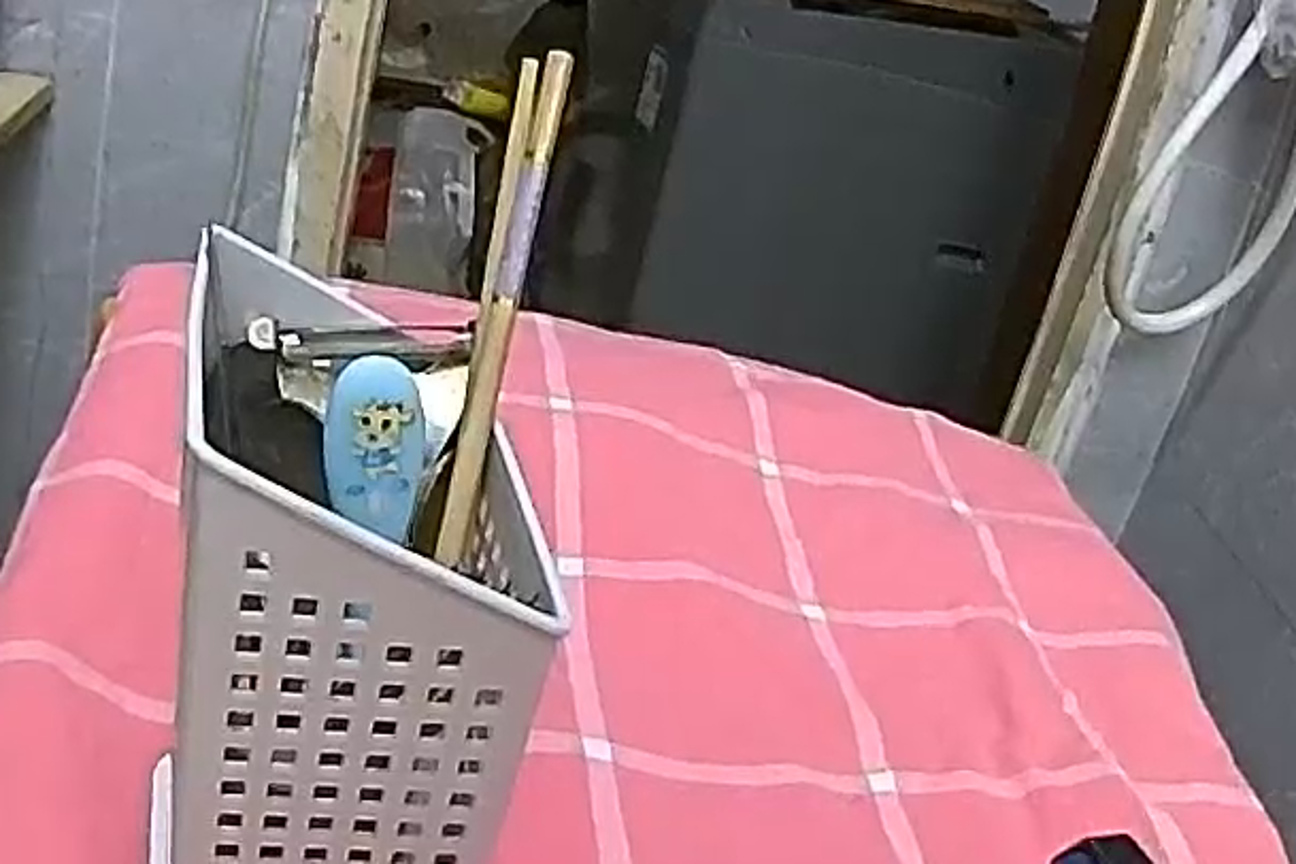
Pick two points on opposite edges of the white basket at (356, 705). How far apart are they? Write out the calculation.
True span: about 7.2 cm
Edge pixels: (181, 630), (555, 642)
Span in the image = sqrt((555 - 181)^2 + (642 - 630)^2) = 374 px
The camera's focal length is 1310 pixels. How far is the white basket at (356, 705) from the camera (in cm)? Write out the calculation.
Depth = focal length * true span / span in the image = 1310 * 7.2 / 374 = 25.2 cm
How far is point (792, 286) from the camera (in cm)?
151.0
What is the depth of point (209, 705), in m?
0.250
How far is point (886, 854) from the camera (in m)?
0.410
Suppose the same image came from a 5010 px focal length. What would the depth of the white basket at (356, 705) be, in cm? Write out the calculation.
Depth = focal length * true span / span in the image = 5010 * 7.2 / 374 = 96.4 cm
